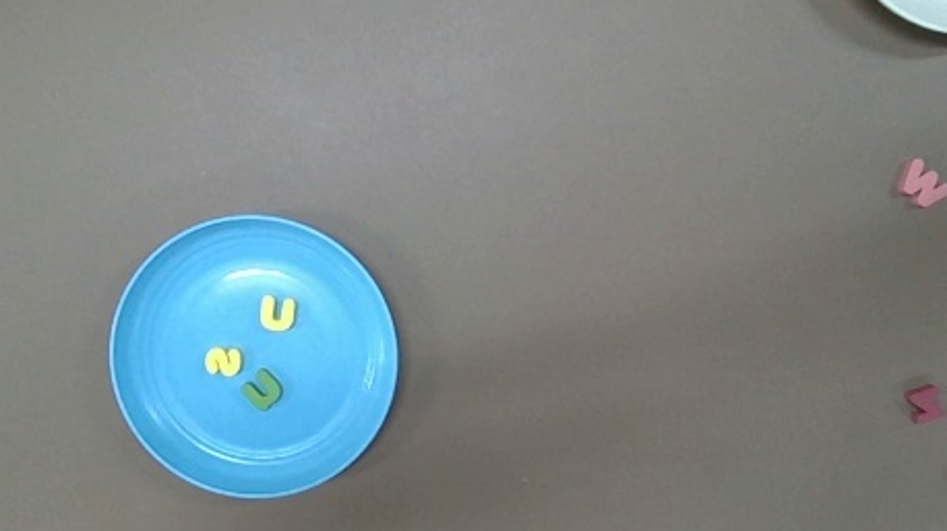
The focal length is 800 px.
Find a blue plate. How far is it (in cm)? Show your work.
Location: (251, 391)
Edges: (110, 357), (398, 357)
Apparent size = 398 - 110 = 288 px
Actual size: about 19.7 cm
Depth = focal length * actual size / apparent size = 800 * 19.7 / 288 = 54.7 cm
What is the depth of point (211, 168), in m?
0.56
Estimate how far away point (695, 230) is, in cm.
56.7
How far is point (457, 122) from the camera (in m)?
0.56
